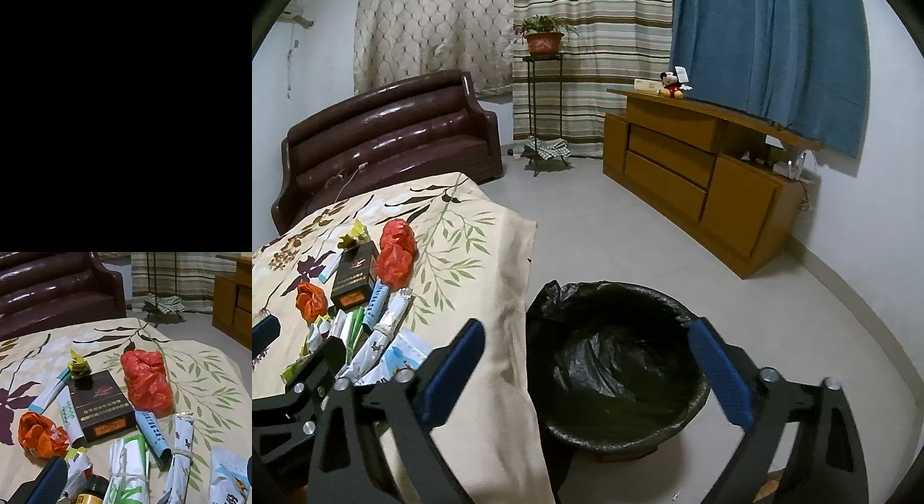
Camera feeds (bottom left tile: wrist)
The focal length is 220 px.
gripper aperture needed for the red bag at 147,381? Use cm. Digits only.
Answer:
4.8
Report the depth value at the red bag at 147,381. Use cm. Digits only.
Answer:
23.9
